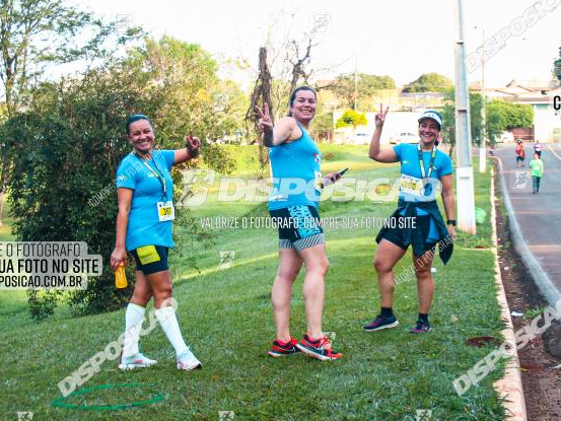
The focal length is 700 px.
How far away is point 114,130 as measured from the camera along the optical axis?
38.1ft

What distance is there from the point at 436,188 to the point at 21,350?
14.0 ft

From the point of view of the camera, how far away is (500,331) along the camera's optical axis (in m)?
6.68

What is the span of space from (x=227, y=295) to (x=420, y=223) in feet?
14.4

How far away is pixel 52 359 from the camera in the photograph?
625 cm

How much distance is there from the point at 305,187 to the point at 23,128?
24.3 ft

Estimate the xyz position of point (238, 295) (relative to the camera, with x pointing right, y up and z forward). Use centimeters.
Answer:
(-57, -118, 985)

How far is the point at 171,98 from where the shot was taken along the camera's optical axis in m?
13.0

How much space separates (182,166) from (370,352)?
344 inches

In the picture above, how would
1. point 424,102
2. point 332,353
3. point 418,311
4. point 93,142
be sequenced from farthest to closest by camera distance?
point 424,102
point 93,142
point 418,311
point 332,353

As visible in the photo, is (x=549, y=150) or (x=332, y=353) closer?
(x=332, y=353)

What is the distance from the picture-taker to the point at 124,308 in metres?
11.3

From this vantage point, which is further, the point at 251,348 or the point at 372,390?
the point at 251,348

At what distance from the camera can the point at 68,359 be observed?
6.15 metres

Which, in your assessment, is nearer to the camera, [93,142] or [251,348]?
[251,348]

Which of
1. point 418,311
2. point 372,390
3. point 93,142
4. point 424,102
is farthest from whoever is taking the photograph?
point 424,102

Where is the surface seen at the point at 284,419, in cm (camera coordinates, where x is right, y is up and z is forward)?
(3, -125, 423)

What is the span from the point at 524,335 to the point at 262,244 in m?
14.0

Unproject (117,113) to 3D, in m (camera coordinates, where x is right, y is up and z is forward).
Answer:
(-2.69, 1.61, 11.81)

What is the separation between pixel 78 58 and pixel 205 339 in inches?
1042

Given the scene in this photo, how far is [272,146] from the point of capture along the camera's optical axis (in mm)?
5401

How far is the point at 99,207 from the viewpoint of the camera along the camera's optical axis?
11465 mm

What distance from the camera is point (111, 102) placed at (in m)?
11.7
